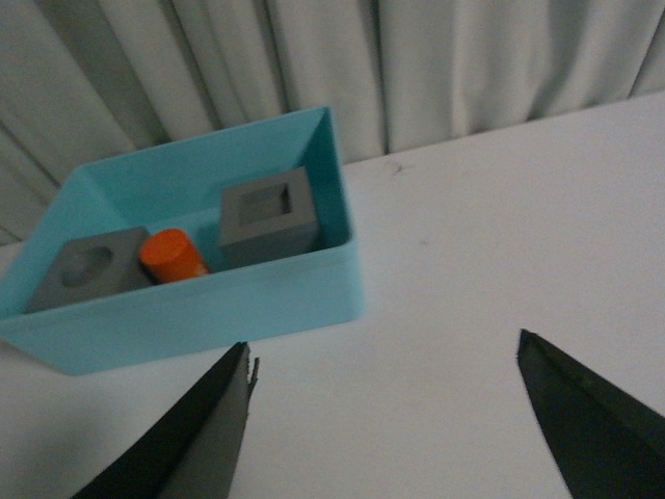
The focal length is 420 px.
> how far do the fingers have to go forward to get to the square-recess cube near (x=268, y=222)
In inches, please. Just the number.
10.3
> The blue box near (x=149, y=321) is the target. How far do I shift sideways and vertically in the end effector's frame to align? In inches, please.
6.4 left, 5.9 down
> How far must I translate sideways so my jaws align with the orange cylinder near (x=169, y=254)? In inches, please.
6.1 left
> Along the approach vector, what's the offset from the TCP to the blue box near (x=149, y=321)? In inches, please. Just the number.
7.6
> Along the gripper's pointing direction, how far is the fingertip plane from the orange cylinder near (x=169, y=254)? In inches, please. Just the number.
9.7
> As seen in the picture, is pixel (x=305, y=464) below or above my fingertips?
below
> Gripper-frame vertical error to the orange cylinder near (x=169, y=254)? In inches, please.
4.6 down
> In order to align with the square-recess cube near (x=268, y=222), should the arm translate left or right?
left
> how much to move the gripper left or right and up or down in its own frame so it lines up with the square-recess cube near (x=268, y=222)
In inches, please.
2.6 left, 3.7 down
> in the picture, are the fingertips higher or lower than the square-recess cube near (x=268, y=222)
lower
